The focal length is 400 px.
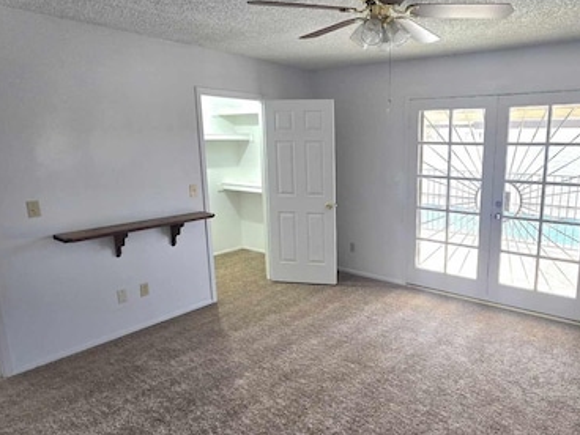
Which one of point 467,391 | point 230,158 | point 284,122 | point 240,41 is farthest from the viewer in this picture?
point 230,158

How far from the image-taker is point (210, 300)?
4.04m

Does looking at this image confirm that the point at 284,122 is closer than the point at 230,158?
Yes

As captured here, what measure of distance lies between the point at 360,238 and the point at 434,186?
1.12 metres

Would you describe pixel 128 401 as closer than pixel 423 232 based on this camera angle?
Yes

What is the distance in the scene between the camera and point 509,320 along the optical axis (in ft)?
10.2

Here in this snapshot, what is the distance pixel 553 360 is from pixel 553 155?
156 centimetres

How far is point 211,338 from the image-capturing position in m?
3.32

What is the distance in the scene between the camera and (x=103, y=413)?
252 cm

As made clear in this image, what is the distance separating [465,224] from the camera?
3.52 meters

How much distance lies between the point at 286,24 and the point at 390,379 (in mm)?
2463

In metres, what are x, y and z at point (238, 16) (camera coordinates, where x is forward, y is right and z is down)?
(2.69, -0.30, -1.29)

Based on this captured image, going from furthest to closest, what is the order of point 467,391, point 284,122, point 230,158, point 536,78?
point 230,158 > point 284,122 > point 536,78 > point 467,391

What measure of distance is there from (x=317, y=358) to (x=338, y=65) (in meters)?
2.93

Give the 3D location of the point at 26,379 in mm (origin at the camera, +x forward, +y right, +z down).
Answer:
(2992, -1623, 1030)

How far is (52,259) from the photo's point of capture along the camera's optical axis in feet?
10.4

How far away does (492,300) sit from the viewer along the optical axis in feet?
11.2

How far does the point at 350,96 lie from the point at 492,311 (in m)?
2.59

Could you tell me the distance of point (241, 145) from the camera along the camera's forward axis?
588 cm

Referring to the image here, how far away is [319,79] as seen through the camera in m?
4.55

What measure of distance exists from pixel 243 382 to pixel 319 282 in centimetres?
180

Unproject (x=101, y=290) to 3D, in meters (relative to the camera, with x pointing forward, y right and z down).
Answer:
(3.41, -1.36, 0.55)

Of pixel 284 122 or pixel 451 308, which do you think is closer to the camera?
pixel 451 308
